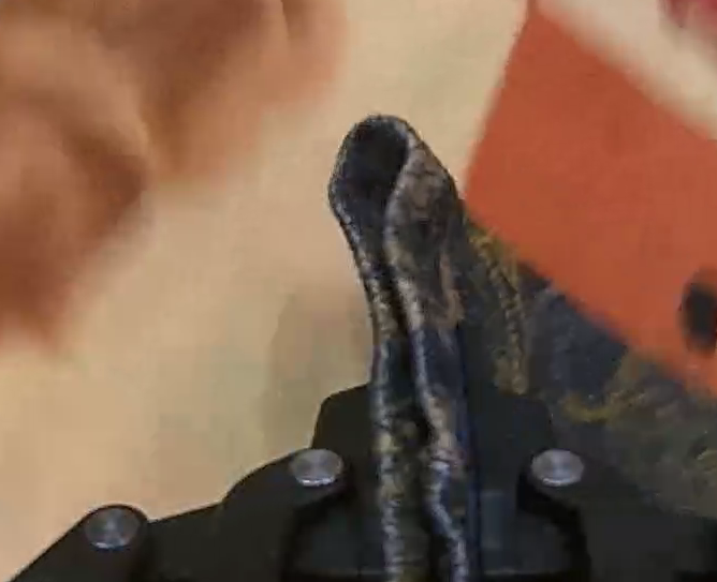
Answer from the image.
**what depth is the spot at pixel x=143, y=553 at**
Around 0.072m.

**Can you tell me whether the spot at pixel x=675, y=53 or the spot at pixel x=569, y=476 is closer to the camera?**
The spot at pixel x=569, y=476 is nearer the lens.

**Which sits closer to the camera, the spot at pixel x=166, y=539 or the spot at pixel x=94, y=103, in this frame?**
It's the spot at pixel x=166, y=539.

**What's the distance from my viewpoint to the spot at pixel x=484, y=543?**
About 0.076m from the camera.

